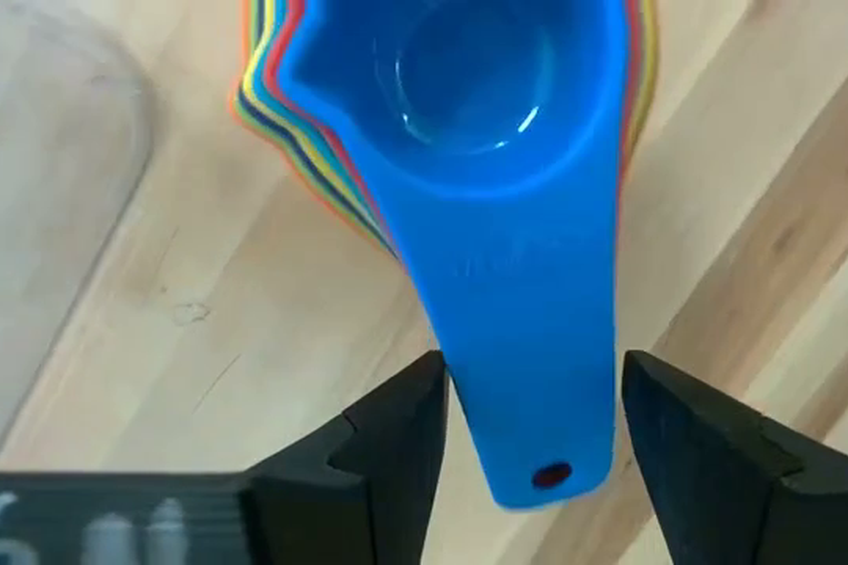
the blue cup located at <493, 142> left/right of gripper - left
